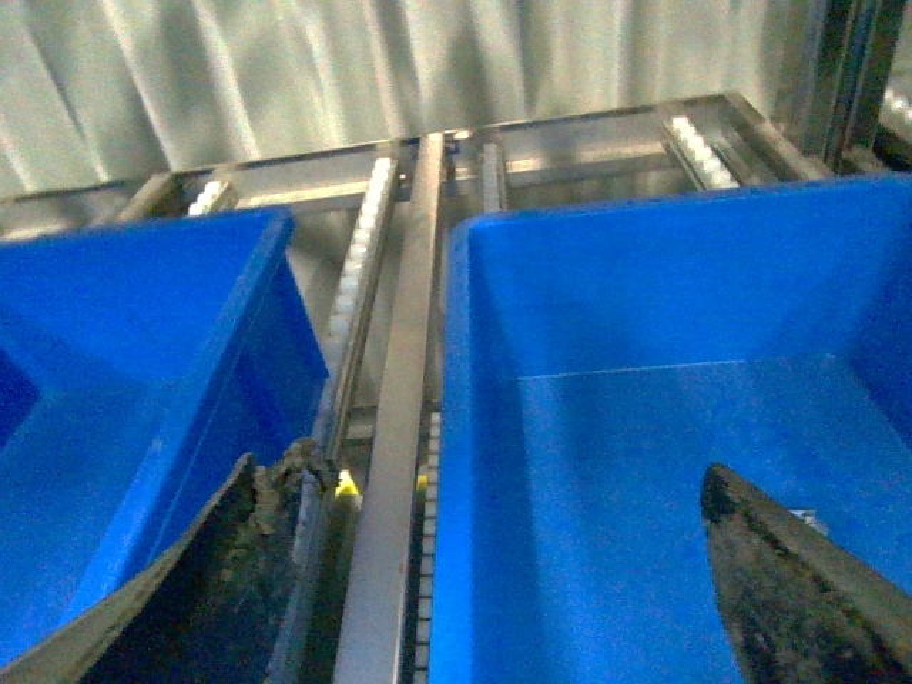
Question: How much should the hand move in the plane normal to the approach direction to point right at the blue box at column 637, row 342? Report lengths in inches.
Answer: Go 6.1 in right and 7.3 in down.

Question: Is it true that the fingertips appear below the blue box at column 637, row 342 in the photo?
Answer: Yes.

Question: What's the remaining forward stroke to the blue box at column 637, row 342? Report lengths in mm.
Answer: About 374 mm along the axis.

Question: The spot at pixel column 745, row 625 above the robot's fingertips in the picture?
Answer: No.

